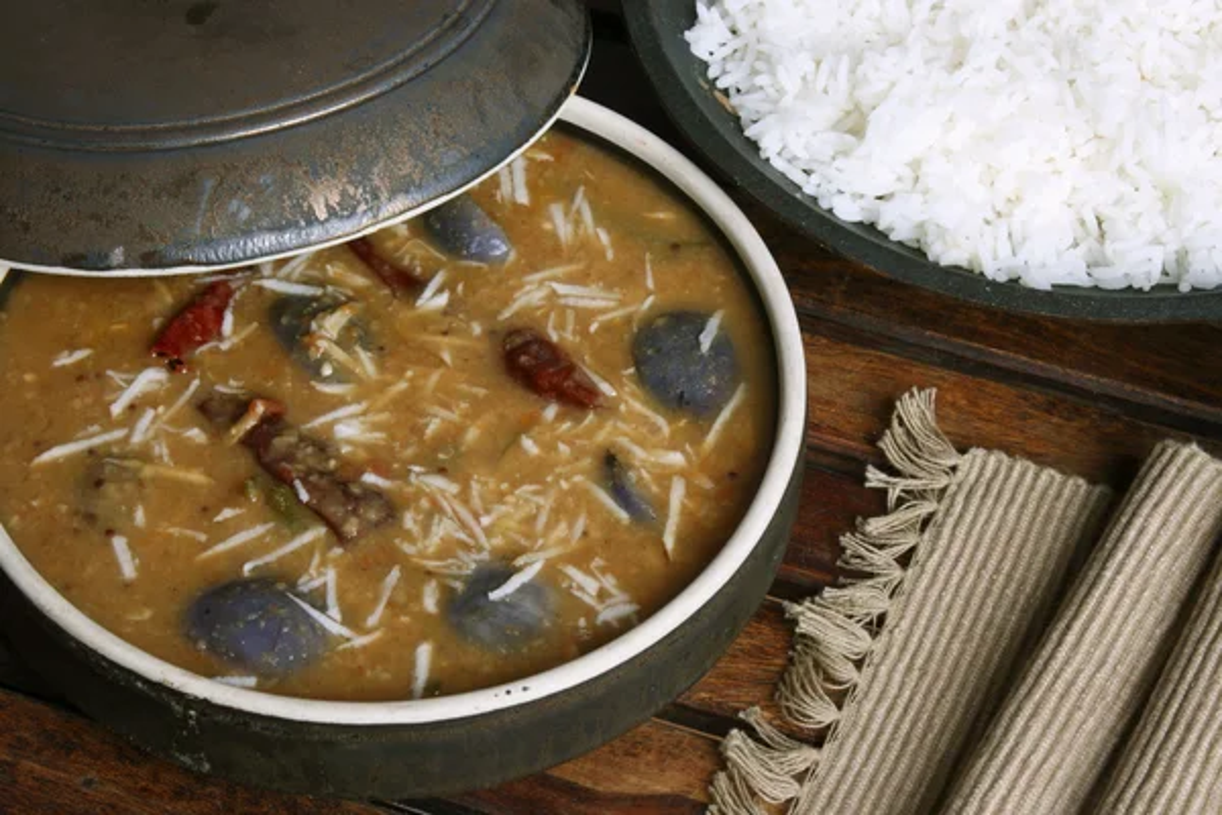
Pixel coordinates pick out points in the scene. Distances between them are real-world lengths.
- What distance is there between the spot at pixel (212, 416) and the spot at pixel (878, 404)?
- About 7 in
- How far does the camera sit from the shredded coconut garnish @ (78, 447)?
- About 21 in
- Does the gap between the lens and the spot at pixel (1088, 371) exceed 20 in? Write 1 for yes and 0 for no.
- 1
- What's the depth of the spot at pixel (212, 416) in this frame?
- About 22 in
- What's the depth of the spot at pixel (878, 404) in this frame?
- About 24 in
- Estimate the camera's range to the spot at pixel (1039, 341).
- About 25 in
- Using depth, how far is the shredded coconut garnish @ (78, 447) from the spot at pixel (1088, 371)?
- About 10 in
